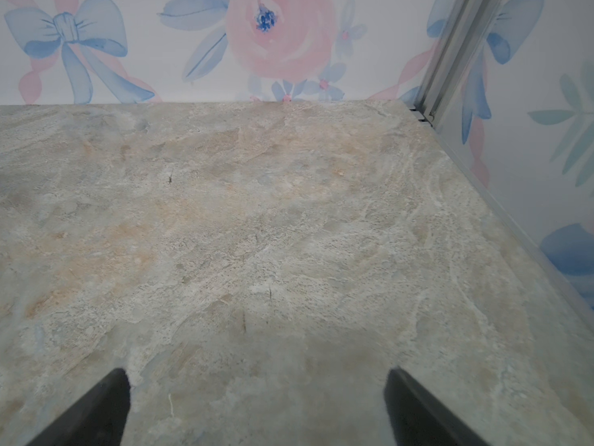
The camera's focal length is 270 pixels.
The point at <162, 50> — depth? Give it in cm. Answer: 35.7 centimeters
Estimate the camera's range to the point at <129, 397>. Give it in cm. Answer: 8.7 centimeters
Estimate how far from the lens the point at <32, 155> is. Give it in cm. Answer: 27.5 centimeters
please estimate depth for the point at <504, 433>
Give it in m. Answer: 0.157 meters
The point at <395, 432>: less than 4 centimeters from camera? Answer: No
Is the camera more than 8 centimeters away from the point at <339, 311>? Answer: Yes
